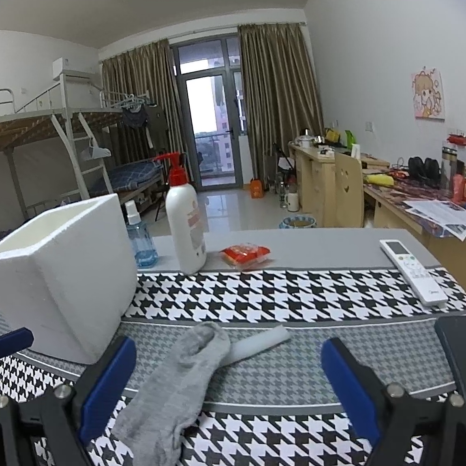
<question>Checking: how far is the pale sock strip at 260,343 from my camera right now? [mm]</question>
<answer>The pale sock strip at 260,343 sits about 244 millimetres away.</answer>
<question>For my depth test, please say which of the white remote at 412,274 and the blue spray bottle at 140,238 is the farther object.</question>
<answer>That's the blue spray bottle.</answer>
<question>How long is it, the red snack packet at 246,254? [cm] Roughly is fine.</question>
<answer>I'd put the red snack packet at 246,254 at 7 centimetres.</answer>
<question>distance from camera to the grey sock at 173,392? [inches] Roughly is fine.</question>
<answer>Its depth is about 8 inches.</answer>
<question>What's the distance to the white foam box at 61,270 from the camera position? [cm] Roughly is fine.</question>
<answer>It's about 20 centimetres away.</answer>
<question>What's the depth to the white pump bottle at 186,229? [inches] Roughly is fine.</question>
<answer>Roughly 14 inches from the viewpoint.</answer>
